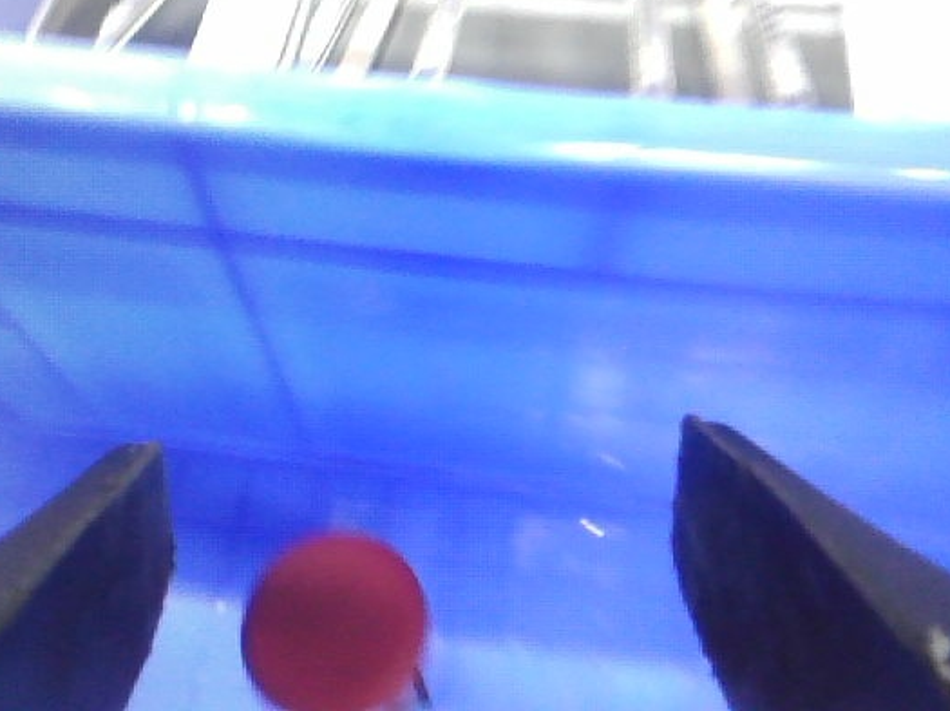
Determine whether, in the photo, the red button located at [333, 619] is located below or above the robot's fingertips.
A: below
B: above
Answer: A: below
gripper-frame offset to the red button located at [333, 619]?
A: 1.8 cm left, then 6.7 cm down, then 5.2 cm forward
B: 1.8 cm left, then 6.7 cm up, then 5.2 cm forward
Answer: A: 1.8 cm left, then 6.7 cm down, then 5.2 cm forward
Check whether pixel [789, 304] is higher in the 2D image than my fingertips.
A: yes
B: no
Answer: A: yes
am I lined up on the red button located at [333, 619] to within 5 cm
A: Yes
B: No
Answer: B: No
